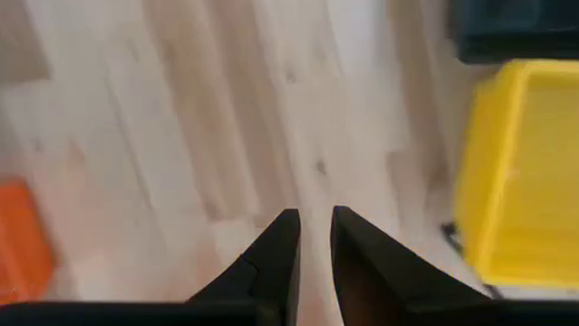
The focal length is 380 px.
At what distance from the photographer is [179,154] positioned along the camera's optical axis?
30.9cm

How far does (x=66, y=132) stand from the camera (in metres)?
0.305

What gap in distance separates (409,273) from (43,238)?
1.164ft

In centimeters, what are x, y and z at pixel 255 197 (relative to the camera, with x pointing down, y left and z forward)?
(2.9, 2.8, 31.8)

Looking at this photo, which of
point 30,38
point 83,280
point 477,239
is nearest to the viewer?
point 477,239

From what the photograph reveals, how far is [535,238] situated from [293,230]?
0.219 metres

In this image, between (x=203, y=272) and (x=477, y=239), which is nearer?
(x=477, y=239)

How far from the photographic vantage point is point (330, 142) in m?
0.304

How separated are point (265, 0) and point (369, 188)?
166 mm

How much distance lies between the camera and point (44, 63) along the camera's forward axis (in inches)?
11.42

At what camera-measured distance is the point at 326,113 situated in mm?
298

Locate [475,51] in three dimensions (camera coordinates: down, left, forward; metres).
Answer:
(-0.074, -0.122, 0.252)

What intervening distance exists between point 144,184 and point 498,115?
26.1cm

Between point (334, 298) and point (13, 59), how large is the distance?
331mm

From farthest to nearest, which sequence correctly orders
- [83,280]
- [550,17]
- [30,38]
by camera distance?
[83,280] → [30,38] → [550,17]

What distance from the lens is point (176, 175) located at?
1.028 feet

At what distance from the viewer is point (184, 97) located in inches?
11.66

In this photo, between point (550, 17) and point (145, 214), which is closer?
point (550, 17)

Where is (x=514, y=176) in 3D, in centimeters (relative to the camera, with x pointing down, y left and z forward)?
(0.9, -14.5, 24.9)

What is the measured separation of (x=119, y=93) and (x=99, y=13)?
61 mm

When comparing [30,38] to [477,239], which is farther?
[30,38]

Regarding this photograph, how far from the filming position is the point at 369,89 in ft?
0.958

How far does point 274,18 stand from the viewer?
280mm
